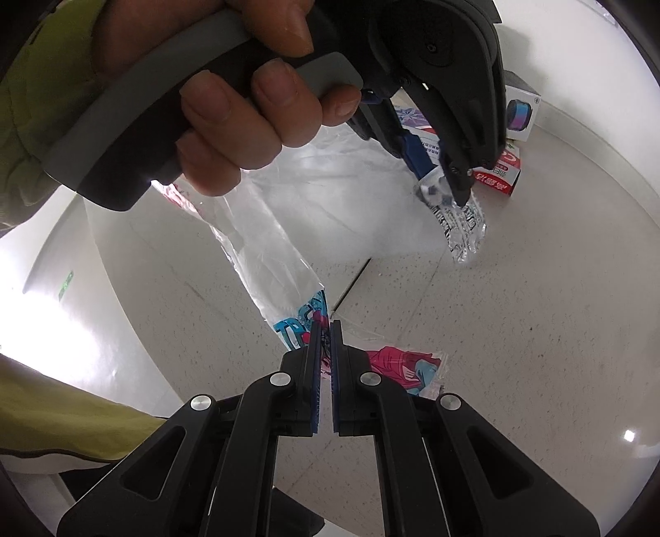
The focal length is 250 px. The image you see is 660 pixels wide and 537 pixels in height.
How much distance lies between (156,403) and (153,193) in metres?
1.066

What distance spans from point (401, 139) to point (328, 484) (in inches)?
10.06

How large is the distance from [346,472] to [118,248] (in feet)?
1.344

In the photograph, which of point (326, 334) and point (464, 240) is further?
point (464, 240)

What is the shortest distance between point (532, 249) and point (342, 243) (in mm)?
203

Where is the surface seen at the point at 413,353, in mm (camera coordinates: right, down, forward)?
(49, 48, 138)

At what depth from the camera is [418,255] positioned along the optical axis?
0.714 feet

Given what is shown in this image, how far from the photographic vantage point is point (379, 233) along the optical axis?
23.4cm

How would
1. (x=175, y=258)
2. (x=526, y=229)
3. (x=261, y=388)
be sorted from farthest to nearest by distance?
(x=175, y=258), (x=526, y=229), (x=261, y=388)

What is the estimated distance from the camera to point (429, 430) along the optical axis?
63mm

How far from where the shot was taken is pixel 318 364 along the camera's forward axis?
3.61 inches

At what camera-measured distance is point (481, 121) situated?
0.266ft

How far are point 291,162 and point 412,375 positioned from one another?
275 mm

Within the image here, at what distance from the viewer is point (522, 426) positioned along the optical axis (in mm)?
131

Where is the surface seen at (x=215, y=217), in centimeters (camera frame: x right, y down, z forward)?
(-6.7, -3.2, 13.9)

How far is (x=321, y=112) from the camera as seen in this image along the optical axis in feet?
0.275

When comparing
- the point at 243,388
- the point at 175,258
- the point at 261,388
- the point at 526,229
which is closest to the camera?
the point at 261,388

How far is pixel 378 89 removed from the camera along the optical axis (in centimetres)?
8.8

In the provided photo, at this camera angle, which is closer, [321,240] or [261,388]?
[261,388]

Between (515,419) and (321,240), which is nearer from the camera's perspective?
(515,419)

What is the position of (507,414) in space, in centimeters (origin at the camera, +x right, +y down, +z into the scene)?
(14.1, 11.4, 14.0)

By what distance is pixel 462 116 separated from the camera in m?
0.083

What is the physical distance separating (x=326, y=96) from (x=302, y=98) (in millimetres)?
17
